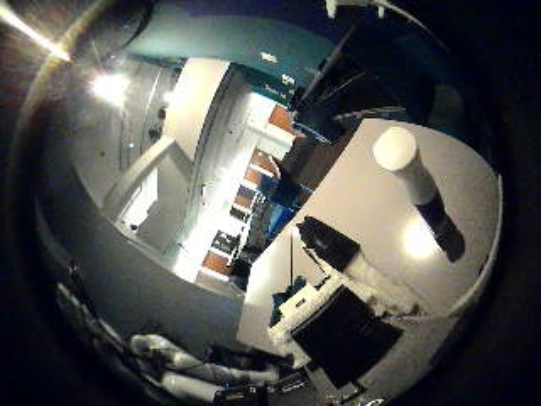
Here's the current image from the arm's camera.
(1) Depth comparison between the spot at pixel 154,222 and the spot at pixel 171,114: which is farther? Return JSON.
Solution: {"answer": "spot at pixel 154,222"}
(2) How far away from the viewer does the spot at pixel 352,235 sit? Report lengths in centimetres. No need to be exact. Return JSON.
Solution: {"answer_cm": 37}
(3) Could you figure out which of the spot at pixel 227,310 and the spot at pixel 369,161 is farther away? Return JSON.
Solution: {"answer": "spot at pixel 227,310"}
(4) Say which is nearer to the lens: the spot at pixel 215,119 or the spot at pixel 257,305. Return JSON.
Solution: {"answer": "spot at pixel 257,305"}
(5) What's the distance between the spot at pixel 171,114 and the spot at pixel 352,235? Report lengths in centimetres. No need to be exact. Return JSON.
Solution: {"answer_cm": 470}
